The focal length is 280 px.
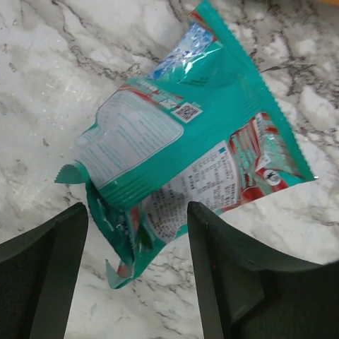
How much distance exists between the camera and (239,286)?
0.219 feet

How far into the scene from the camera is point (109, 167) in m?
0.13

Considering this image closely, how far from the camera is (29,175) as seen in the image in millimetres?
187

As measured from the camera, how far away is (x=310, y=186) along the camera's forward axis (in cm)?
23.0

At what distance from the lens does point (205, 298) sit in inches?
4.21

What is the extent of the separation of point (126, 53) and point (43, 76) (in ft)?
0.19

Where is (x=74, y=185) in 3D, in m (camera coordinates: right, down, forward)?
(-0.068, 0.011, 0.194)

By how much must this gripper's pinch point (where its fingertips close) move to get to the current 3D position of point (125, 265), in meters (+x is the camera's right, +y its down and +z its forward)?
(-0.007, 0.033, 0.004)

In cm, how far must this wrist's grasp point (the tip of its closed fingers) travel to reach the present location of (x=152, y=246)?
2.6

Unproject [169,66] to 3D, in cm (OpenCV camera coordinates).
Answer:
(0.0, -6.5, 17.7)

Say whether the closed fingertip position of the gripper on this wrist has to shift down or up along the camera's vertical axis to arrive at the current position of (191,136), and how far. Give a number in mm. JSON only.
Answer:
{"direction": "up", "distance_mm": 37}

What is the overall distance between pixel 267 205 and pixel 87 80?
16.6cm

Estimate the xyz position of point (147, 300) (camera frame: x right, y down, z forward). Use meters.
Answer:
(-0.018, 0.103, 0.214)

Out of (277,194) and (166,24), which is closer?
(166,24)

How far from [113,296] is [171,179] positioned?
121 millimetres

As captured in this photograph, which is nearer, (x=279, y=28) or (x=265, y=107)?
(x=265, y=107)

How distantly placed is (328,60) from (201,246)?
0.19 meters

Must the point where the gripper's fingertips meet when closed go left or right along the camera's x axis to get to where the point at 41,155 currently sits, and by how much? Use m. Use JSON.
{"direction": "left", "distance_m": 0.072}

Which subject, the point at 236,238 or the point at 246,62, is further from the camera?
the point at 246,62

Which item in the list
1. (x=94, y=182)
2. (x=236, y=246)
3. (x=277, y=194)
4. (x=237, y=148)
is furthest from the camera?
(x=277, y=194)

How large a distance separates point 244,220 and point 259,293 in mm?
172

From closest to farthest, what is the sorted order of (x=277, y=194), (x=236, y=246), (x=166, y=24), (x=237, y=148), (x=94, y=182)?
(x=236, y=246)
(x=94, y=182)
(x=237, y=148)
(x=166, y=24)
(x=277, y=194)

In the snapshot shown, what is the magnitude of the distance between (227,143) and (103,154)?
0.07 m

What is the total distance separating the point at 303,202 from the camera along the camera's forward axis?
0.757 ft

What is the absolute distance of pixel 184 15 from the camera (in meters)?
0.20

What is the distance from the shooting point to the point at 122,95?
15.7 centimetres

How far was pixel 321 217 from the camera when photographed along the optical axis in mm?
235
